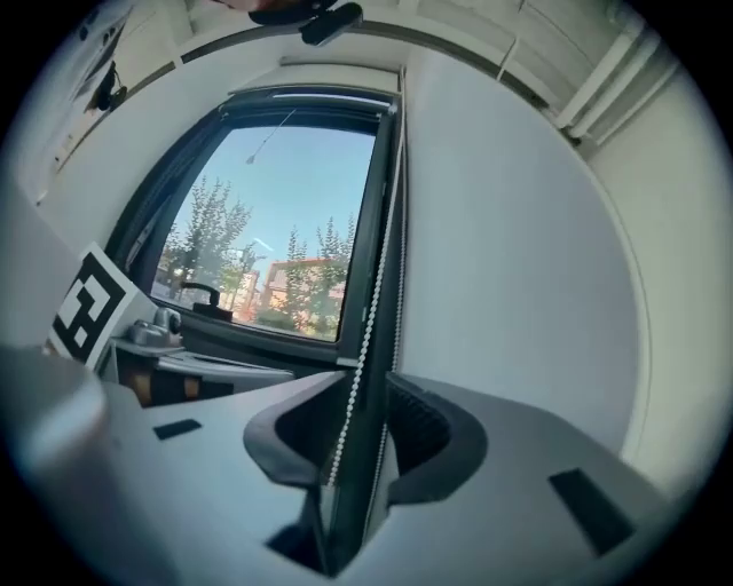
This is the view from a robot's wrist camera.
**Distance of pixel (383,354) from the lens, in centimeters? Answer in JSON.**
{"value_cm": 21.9}

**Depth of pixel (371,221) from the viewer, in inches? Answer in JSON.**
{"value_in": 12.4}

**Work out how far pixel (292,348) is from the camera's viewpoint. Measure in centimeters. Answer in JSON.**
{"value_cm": 24.0}

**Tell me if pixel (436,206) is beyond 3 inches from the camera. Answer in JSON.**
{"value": true}

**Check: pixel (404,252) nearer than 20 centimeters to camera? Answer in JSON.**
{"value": false}

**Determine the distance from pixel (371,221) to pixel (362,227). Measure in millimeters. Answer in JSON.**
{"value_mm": 22}

